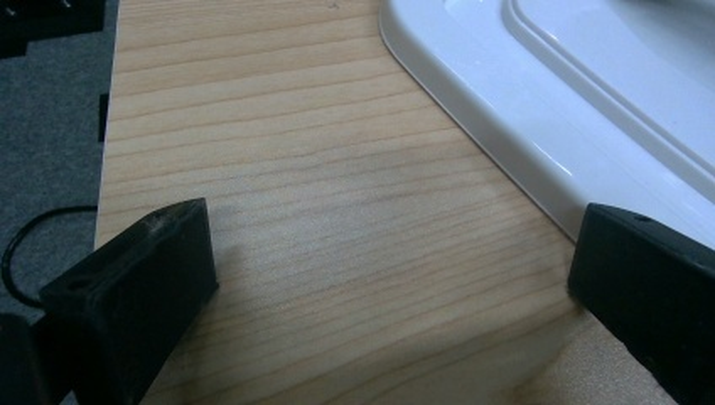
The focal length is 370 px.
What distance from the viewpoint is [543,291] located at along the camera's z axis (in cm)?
9.9

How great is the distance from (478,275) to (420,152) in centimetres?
4.2

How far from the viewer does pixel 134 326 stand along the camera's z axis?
2.41 inches

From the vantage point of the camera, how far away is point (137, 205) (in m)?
0.11

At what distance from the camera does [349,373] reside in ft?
0.30

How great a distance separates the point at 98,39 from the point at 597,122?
1.31 metres

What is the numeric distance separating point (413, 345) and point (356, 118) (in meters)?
0.07

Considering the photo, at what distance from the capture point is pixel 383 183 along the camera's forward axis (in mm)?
113

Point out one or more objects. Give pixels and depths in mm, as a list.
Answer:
- white lid (542, 76): 120 mm

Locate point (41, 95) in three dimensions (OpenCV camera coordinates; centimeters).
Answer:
(-83.7, -28.5, 96.1)

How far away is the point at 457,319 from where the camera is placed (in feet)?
0.32

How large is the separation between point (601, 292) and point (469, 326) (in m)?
0.03

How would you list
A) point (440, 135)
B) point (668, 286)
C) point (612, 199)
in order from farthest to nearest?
point (440, 135), point (612, 199), point (668, 286)

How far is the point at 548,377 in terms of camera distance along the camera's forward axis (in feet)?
0.30

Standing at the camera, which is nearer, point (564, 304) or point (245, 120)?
point (564, 304)

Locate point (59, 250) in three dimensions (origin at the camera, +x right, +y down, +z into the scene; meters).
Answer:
(-0.645, 0.103, 0.785)

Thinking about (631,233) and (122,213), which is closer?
(631,233)

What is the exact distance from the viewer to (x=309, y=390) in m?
0.09
